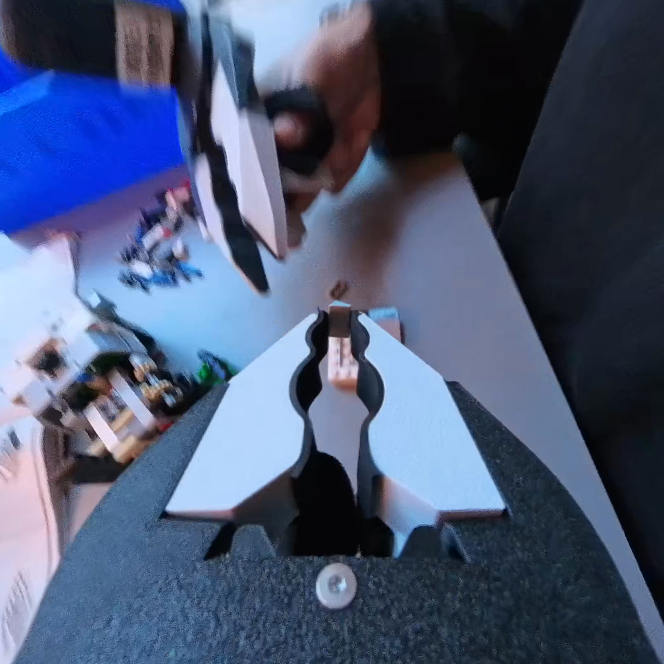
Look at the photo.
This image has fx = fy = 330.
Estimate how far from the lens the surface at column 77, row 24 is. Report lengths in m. 0.178 m
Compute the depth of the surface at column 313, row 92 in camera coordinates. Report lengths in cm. 18.4 cm
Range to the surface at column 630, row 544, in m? 0.160 m
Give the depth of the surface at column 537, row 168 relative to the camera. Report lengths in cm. 20.9 cm
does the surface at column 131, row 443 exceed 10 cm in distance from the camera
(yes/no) Yes
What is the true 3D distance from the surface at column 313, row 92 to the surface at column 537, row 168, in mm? 140 mm
